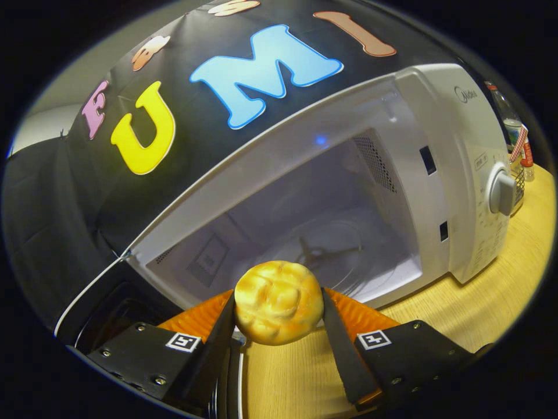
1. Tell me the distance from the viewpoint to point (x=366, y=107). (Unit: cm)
Maybe 9.3 centimetres.
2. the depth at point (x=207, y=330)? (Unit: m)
The camera is 0.074 metres from point (x=207, y=330).
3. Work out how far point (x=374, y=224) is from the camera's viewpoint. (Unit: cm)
26.8 centimetres, roughly.
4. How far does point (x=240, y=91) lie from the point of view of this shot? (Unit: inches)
It's roughly 15.4 inches from the lens.
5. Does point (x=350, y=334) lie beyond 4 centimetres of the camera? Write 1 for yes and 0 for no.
1
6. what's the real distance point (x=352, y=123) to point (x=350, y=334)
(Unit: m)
Somewhere around 0.135 metres.
